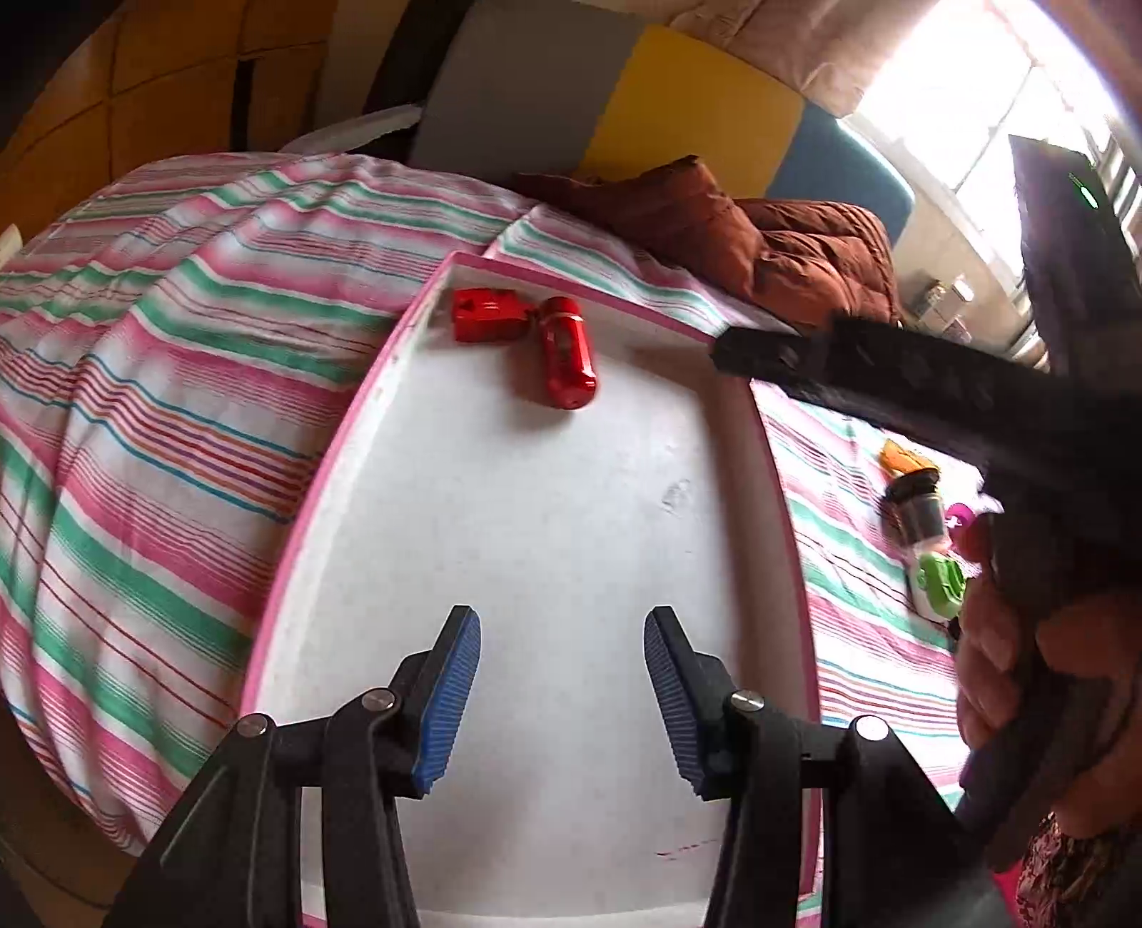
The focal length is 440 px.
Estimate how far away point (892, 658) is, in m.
0.21
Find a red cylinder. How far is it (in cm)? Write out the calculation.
Position in the image: (569, 365)
Endpoints: (544, 357), (589, 348)
Apparent size = √((589 - 544)² + (357 - 348)²) = 46 px
Physical size ≈ 2.3 cm
Distance = focal length · physical size / apparent size = 440 · 2.3 / 46 = 22.0 cm
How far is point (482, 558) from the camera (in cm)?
15.9
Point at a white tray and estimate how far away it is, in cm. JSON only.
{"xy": [454, 487], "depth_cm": 17.1}
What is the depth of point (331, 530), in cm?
14.2
